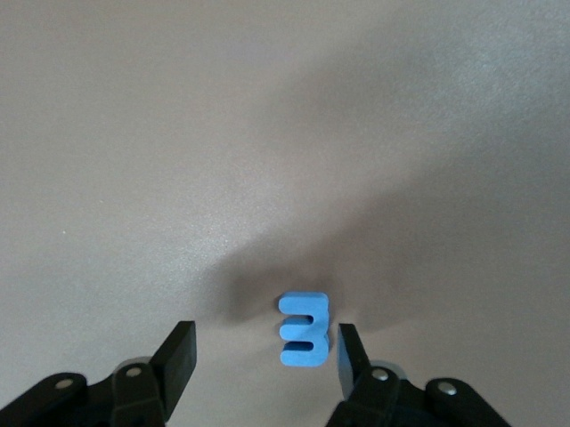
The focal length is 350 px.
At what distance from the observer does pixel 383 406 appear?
9.3 centimetres

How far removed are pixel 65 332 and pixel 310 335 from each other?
5.45 inches

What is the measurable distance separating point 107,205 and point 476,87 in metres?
0.189

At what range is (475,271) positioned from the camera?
165 millimetres

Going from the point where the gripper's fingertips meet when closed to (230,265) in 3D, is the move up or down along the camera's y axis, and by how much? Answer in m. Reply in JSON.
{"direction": "up", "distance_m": 0.037}

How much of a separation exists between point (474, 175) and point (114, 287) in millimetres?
191

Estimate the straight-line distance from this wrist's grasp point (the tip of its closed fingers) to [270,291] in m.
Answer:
0.027

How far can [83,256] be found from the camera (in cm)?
18.5

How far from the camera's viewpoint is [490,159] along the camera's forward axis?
158 millimetres

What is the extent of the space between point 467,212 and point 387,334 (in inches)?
2.81

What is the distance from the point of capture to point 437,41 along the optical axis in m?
0.154

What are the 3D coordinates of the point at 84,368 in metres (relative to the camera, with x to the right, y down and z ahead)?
(-0.116, 0.086, 0.194)

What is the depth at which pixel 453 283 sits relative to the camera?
0.548 feet

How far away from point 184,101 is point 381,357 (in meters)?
0.162

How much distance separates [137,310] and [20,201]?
86mm

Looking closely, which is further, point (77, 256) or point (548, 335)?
point (77, 256)

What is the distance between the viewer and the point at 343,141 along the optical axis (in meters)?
0.164

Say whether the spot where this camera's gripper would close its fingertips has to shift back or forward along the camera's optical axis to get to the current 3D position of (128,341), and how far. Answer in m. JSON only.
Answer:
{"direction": "forward", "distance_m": 0.025}

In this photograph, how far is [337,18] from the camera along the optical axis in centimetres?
15.7

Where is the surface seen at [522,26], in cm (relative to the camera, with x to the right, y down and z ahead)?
(10.3, -8.4, 15.0)

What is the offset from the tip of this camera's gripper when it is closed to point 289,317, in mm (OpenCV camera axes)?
(11, -11, 14)

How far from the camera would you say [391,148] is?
162mm

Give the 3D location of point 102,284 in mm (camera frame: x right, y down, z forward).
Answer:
(-100, 36, 186)

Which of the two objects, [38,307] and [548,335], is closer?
[548,335]

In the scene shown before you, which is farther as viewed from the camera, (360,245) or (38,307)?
(38,307)
